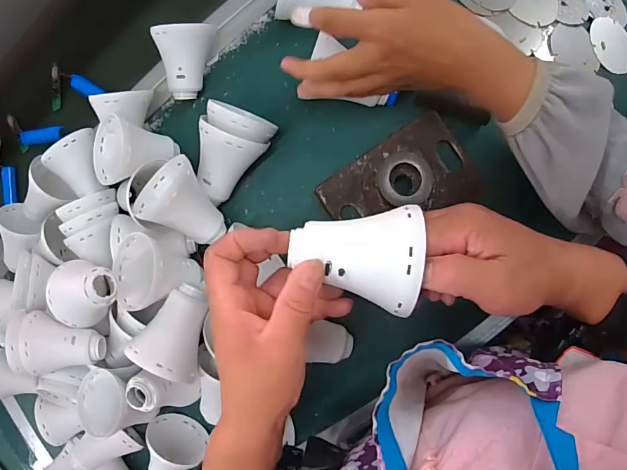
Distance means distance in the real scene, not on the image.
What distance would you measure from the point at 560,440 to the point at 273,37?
40.5 centimetres

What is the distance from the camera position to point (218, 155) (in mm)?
360

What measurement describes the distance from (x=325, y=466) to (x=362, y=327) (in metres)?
0.14

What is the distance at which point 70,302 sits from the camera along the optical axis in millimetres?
337

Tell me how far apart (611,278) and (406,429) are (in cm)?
16.2

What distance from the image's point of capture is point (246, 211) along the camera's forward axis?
40.4cm

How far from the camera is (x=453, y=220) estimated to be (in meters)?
0.23

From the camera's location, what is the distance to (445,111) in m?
0.37

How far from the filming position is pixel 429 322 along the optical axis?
38.2 centimetres

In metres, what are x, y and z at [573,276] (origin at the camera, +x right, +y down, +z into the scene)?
(0.157, 0.022, 0.222)

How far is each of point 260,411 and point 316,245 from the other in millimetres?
101

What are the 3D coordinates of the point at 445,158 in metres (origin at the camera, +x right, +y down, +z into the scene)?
(0.120, -0.067, 0.370)

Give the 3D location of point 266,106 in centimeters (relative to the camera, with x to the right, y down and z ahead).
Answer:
(-4.2, -12.3, 40.2)

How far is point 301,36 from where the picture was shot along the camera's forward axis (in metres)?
0.40

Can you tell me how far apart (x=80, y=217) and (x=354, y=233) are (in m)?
0.27

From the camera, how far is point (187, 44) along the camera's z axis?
1.189ft

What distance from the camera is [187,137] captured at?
1.366 ft
